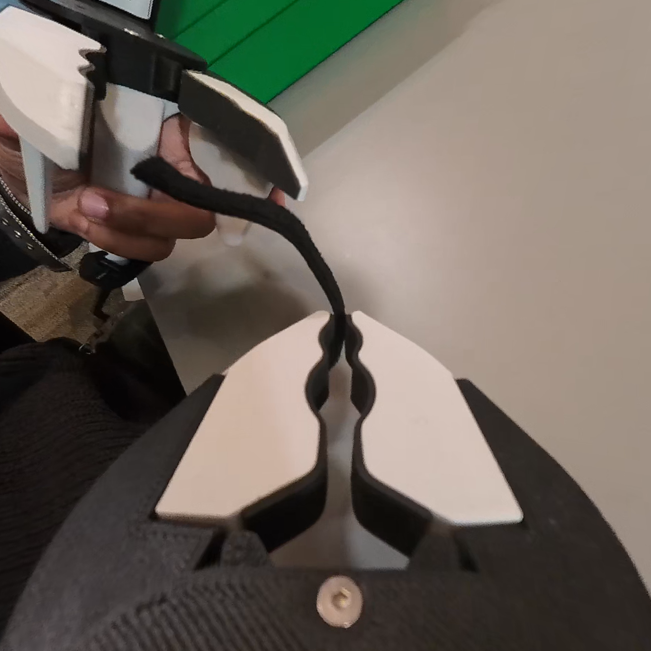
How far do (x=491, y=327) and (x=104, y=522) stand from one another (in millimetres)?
173

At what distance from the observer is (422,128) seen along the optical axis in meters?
0.265

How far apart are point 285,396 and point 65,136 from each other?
0.259 ft

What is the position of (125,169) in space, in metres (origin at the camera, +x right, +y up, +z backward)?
(-0.096, 0.074, -0.192)

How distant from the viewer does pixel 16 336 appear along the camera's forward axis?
1.167ft

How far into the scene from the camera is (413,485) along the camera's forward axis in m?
0.068

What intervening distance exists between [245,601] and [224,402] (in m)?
0.045

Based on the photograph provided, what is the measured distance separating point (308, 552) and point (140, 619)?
13.6cm

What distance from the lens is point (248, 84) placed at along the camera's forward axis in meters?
0.319

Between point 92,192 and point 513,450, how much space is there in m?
0.201

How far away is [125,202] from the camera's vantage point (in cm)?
19.2

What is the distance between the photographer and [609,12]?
0.257 m

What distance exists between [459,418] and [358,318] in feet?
0.159

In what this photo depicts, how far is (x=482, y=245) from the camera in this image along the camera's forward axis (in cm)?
20.9

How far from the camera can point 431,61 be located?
0.295 m

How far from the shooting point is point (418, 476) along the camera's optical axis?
7.0 cm

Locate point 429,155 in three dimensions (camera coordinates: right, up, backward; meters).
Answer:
(0.069, 0.111, -0.252)

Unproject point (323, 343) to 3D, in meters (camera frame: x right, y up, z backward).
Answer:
(0.000, -0.006, -0.113)
